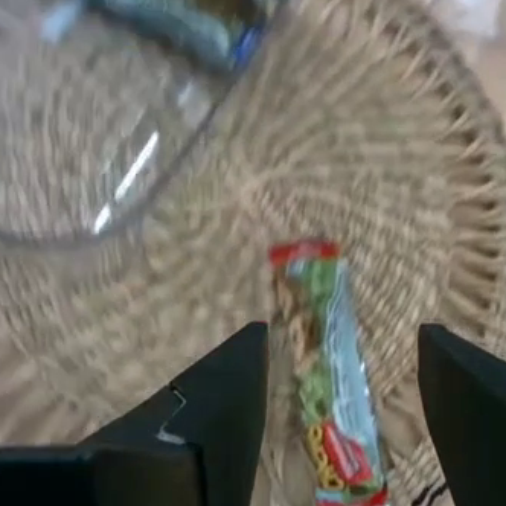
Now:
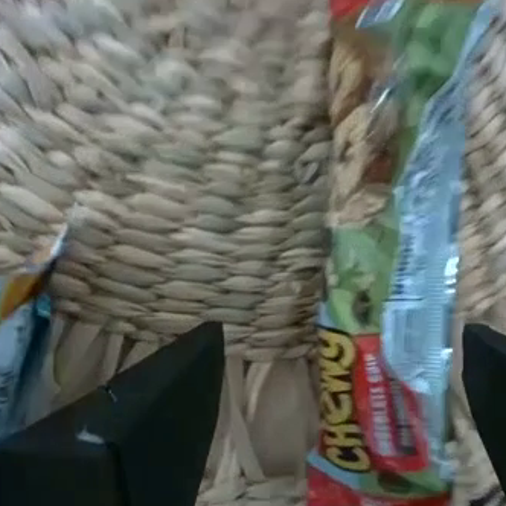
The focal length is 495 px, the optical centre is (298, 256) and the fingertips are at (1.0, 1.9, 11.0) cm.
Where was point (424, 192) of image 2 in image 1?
[338, 342]
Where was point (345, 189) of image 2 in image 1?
[299, 357]
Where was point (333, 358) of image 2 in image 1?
[313, 436]
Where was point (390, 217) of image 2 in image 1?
[324, 360]
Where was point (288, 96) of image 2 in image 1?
[261, 310]
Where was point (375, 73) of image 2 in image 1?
[300, 295]
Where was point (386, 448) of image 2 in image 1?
[349, 473]
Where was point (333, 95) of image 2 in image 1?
[282, 309]
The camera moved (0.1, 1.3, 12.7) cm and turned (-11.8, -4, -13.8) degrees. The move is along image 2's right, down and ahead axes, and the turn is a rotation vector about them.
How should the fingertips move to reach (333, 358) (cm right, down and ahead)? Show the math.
In image 1: (313, 436)
Lens distortion: small
Without the rotation = (313, 436) rotated by (11.8, 4, 13.8) degrees = (316, 331)
Shift in y = 331 − 358 = -27 px
Pixels from centre = 331 − 256 = 75 px
Depth = (focal length × move down − pixels from centre × move ahead) / shift = (495 × 1.3 − 75 × 12.7) / (-27) = (643.5 − 952.5) / (-27) = -309 / (-27) = 11.4 cm
Right of the camera = (x − centre x) × depth / focal length = (333 − 298) × 11.4 / 495 = 0.8 cm
Down from the camera = (y − centre y) × depth / focal length = (358 − 256) × 11.4 / 495 = 2.3 cm
From the fingertips = (right, down, depth) − fingertips = (0.8, 2.3, 11.4) − (1.0, 1.9, 11.0) = (-0.2, 0.4, 0.4) cm
Between the fingers? yes
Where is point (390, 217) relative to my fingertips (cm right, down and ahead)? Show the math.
In image 1: (324, 360)
Lens distortion: small
Without the rotation = (324, 360) rotated by (11.8, 4, 13.8) degrees = (345, 265)
Shift in y = 265 − 217 = 48 px
Pixels from centre = 265 − 256 = 9 px
Depth = (focal length × move down − pixels from centre × move ahead) / shift = (495 × 1.3 − 9 × 12.7) / 48 = (643.5 − 114.3) / 48 = 529.2 / 48 = 11.0 cm
Right of the camera = (x − centre x) × depth / focal length = (390 − 298) × 11.0 / 495 = 2.0 cm
Down from the camera = (y − centre y) × depth / focal length = (217 − 256) × 11.0 / 495 = -0.9 cm
From the fingertips = (right, down, depth) − fingertips = (2.0, -0.9, 11.0) − (1.0, 1.9, 11.0) = (1.0, -2.8, 0.0) cm
Between the fingers? no
